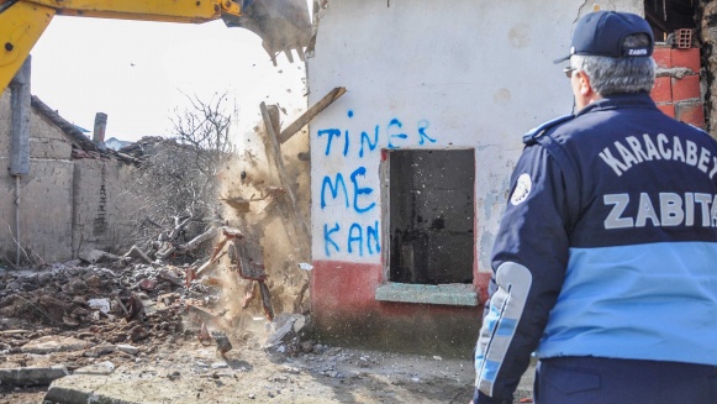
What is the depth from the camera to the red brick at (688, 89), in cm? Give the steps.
Edges: (671, 87), (700, 87)
Real size across the view ≈ 28.3 cm
Size in pixels = 700 − 671 = 29 px
Focal length ≈ 740 px
Distance from the camera = focal length × real size / size in pixels = 740 × 28.3 / 29 = 722.1 cm
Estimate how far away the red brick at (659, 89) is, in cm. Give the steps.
Edges: (661, 76), (661, 103)
Real size across the view ≈ 25.7 cm
Size in pixels = 103 − 76 = 27 px
Distance from the camera = focal length × real size / size in pixels = 740 × 25.7 / 27 = 704.4 cm
